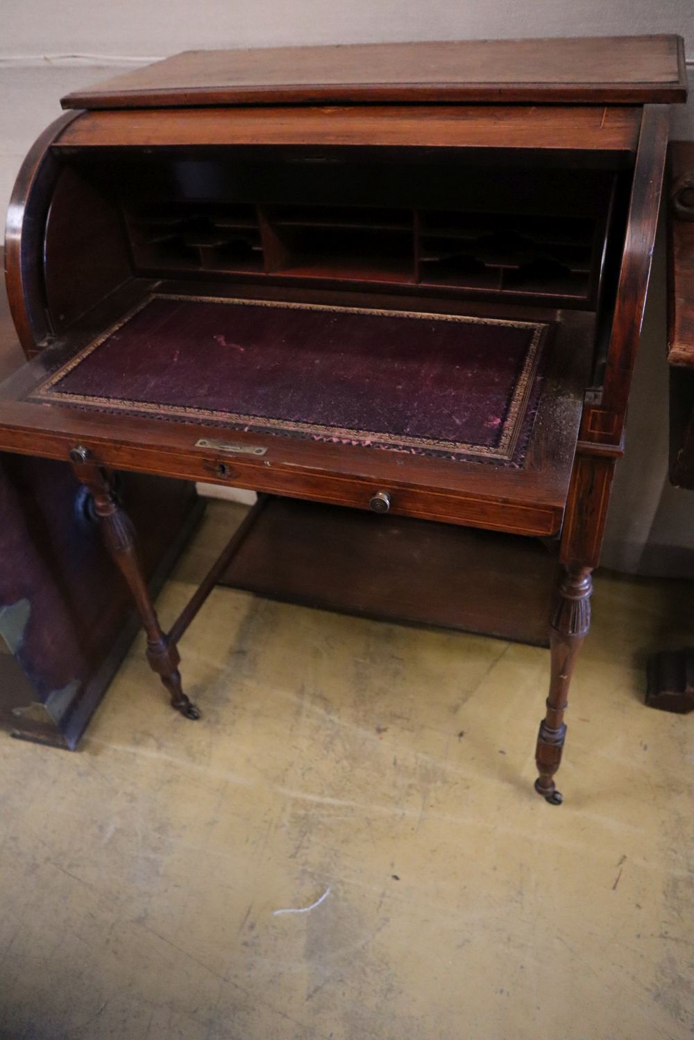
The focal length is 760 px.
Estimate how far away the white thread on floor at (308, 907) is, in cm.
153.9
